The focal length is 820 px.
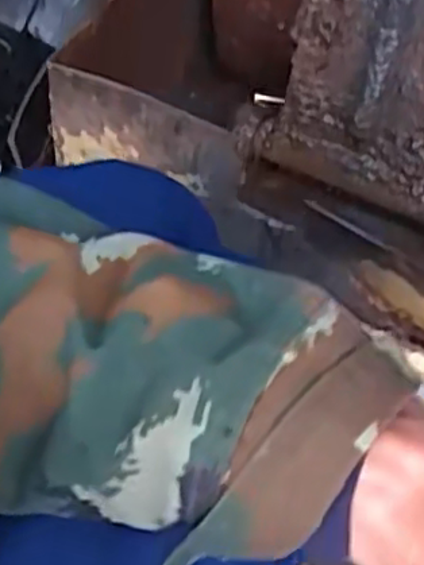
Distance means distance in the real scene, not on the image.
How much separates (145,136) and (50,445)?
37.7 cm

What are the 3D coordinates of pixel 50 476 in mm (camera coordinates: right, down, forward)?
(-52, 62, 259)

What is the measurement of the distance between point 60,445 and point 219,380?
2.27 inches

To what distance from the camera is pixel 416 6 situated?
0.613 metres

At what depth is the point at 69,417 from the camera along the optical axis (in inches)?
9.74

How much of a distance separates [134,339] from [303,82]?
0.501 m

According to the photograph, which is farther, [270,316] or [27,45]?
[27,45]

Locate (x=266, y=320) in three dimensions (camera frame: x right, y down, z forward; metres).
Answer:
(0.016, 0.011, 0.240)

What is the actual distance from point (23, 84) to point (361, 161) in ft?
1.171

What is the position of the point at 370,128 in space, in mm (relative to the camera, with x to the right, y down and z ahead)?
(132, -129, 690)

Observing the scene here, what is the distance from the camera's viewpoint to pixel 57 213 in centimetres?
30.1

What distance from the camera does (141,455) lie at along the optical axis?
0.771 feet

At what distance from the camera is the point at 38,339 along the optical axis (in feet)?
0.837

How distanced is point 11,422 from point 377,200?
50.6 cm

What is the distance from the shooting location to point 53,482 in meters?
0.261

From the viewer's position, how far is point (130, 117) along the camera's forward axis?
0.590 meters

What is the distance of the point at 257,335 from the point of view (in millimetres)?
237

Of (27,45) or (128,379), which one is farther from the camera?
(27,45)

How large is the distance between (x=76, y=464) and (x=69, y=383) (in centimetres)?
2.5

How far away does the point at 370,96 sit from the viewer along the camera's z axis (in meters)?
0.671
